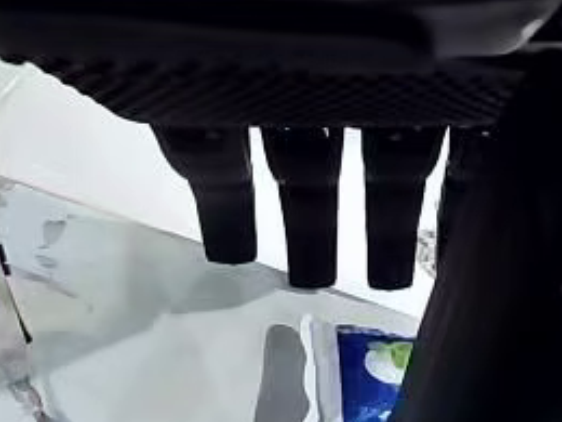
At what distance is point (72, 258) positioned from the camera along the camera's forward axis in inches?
8.49

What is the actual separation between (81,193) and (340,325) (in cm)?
10.1

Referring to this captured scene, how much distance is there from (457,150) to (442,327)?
3.7 cm

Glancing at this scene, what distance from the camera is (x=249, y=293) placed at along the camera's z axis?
0.720ft

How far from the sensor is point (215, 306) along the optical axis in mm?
213

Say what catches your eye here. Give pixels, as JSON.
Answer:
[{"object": "tube", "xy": [375, 390]}]

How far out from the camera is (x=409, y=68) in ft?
0.214

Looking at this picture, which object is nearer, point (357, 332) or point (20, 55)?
point (20, 55)

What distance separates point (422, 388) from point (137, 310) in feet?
0.512

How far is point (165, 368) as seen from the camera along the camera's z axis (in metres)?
0.194

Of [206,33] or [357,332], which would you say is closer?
[206,33]

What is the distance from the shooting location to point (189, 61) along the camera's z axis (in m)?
0.069

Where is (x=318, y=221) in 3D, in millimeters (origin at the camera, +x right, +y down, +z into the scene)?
(9, 3, 154)

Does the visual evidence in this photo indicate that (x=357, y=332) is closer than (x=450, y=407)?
No

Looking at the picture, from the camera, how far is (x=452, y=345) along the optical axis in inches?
2.27

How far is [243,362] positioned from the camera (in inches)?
7.89

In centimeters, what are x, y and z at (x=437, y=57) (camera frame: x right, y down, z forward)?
(1.5, -1.4, 6.2)

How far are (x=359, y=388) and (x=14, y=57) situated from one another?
0.406 ft
